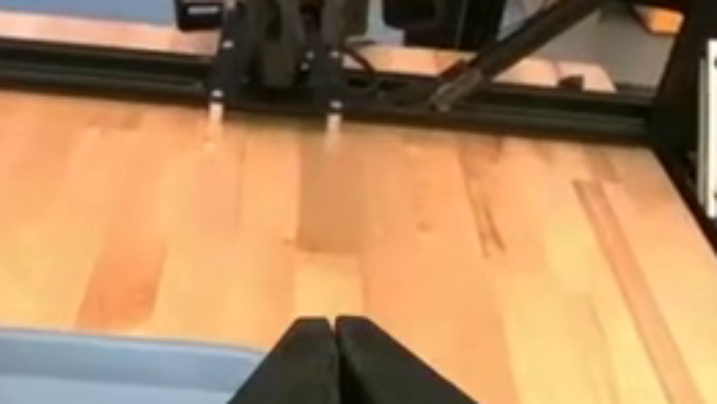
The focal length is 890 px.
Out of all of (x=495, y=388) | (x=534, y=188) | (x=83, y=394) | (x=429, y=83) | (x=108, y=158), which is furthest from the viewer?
(x=429, y=83)

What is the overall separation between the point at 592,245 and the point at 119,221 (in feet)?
1.177

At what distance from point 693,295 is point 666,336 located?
6.1 cm

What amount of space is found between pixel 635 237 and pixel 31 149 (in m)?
0.487

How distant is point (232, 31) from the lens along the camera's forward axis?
0.863 m

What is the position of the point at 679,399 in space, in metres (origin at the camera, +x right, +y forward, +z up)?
(0.196, 0.577, -0.122)

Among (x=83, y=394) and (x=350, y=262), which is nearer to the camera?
(x=83, y=394)

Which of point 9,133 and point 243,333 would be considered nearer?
point 243,333

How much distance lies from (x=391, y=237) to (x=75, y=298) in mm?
238

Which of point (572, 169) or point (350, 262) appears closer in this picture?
point (350, 262)

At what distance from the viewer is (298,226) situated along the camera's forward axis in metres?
0.670

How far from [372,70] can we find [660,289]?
33.9cm

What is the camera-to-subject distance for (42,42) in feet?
2.726

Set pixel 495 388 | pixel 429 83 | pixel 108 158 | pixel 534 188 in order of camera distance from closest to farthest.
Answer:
pixel 495 388 → pixel 108 158 → pixel 534 188 → pixel 429 83

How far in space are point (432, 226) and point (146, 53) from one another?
1.117 feet

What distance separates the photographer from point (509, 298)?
0.635 metres

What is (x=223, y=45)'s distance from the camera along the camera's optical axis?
2.798ft

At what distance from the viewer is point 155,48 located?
2.820 feet

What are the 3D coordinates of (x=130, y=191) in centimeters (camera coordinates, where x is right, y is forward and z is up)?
(-17.8, 67.6, 0.9)

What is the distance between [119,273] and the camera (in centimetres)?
59.3

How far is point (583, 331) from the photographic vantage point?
0.619m

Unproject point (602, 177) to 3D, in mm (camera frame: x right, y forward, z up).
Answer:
(206, 795, 21)

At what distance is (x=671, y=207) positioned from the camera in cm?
77.2
